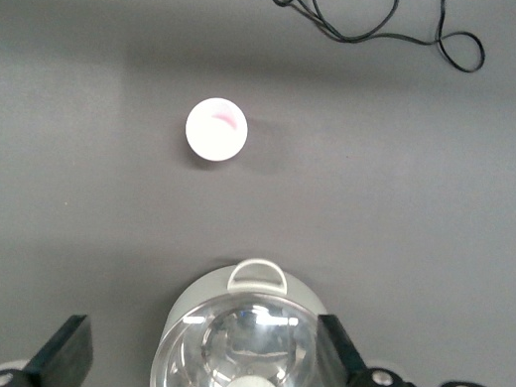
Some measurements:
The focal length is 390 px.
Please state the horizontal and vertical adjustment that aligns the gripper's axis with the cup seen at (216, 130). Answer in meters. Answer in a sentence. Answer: The in-plane displacement from the gripper axis to the cup seen at (216, 130) amounts to 0.007 meters right and 0.103 meters up.
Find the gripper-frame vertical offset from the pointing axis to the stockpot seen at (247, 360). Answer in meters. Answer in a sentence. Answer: The up/down offset of the stockpot seen at (247, 360) from the tool axis, in gripper coordinates, is 0.229 meters down.
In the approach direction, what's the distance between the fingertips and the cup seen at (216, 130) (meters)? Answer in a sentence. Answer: The axial distance from the jaws to the cup seen at (216, 130) is 0.395 meters.
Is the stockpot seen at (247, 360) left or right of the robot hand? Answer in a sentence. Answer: Measured against the claw, the stockpot seen at (247, 360) lies right.
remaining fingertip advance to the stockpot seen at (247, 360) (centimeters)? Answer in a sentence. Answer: Ignoring sideways offset, the stockpot seen at (247, 360) is ahead of the fingertips along the gripper's pointing direction by 36.9 centimeters.
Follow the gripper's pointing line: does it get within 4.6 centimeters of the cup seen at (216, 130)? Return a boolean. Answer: false
